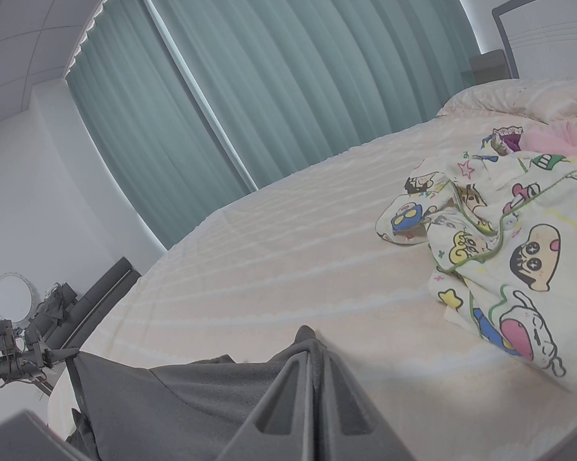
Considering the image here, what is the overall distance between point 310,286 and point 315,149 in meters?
1.276

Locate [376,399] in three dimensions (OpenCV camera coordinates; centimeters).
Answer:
(6.4, 12.6, 11.9)

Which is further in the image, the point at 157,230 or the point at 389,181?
the point at 157,230

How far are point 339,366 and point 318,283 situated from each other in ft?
0.667

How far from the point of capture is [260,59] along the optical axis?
3.787 ft

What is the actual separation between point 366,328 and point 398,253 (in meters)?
0.109

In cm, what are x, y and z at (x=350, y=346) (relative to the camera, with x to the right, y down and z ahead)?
(5.6, 10.8, 17.1)

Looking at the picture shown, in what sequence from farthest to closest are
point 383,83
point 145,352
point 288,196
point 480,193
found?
point 383,83 → point 288,196 → point 145,352 → point 480,193

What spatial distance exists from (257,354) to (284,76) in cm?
148.8

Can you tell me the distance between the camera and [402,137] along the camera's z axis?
716 mm

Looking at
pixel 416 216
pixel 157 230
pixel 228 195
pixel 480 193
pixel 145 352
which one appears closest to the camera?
pixel 480 193

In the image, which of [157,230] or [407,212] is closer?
[407,212]

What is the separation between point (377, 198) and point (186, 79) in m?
1.717

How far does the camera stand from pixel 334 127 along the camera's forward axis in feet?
4.162

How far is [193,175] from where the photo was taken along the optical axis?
1754 mm

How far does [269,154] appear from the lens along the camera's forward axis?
148.7 cm

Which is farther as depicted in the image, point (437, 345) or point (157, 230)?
point (157, 230)

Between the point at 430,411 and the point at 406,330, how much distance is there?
0.072 m

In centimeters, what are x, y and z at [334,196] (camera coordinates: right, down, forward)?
(11.8, -8.9, 52.8)

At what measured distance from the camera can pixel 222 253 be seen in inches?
23.32

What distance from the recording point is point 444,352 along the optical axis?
11.9 centimetres

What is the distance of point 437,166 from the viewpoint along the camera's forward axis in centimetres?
23.7

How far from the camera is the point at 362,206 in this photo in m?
0.398
